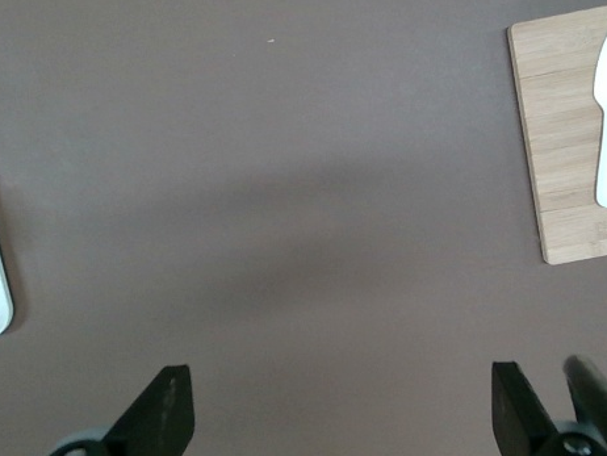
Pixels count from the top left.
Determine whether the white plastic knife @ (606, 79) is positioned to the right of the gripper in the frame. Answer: Yes
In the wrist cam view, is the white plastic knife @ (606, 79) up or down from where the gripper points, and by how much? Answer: 0.123 m up
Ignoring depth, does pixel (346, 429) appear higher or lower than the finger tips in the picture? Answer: Lower
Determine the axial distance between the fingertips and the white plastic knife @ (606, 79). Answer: Roughly 0.330 m
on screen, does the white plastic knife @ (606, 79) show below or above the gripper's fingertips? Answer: Above
